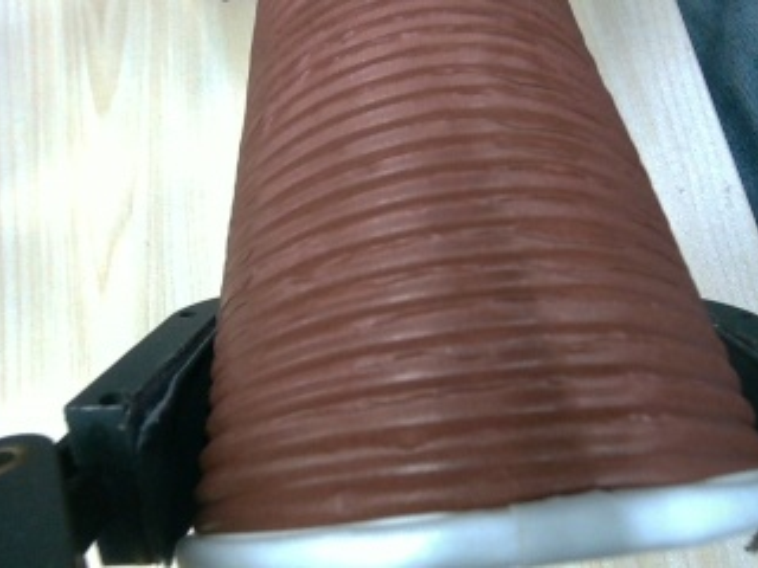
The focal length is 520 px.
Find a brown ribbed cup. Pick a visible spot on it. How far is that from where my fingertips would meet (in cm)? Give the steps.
Where the fingertips would meet: pixel (457, 318), depth ≈ 11.4 cm
Brown ribbed cup: pixel (472, 363), depth ≈ 5.0 cm
Forward = object depth − fingertip depth = 5.0 − 11.4 = -6.4 cm
Right of the fingertips ≈ -0.4 cm
Down from the fingertips ≈ 0.0 cm
Straight-line distance = √(forward² + right² + down²) = √((-6.4)² + (-0.4)² + 0.0²) = 6.4 cm
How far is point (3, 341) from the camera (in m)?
0.23
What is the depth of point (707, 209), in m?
0.18
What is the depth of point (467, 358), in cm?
5.0
